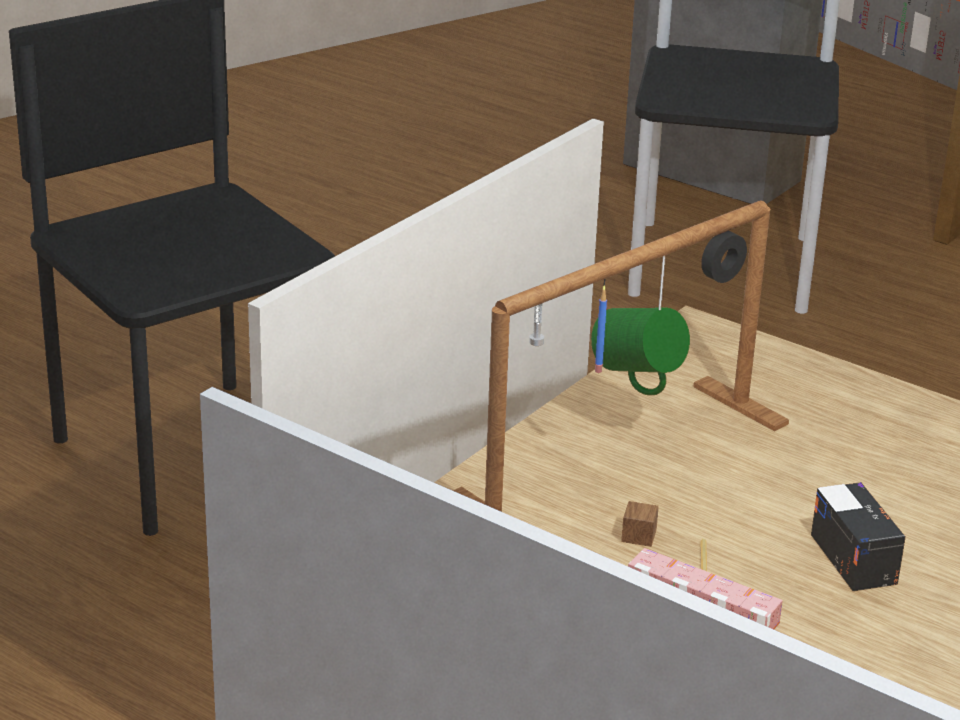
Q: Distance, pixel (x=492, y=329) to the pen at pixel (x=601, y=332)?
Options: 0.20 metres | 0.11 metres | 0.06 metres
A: 0.20 metres
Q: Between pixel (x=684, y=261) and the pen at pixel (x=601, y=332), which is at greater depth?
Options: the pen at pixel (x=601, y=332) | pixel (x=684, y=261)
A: pixel (x=684, y=261)
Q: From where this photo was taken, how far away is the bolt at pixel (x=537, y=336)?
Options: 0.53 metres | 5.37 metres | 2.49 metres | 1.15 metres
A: 2.49 metres
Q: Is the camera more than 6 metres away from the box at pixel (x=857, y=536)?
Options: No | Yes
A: No
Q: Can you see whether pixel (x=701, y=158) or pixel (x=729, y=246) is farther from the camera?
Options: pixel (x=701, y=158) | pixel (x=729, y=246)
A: pixel (x=701, y=158)
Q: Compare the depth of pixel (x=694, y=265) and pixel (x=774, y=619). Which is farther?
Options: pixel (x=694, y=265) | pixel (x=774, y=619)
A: pixel (x=694, y=265)
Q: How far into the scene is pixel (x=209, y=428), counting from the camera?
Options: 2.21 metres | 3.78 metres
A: 2.21 metres
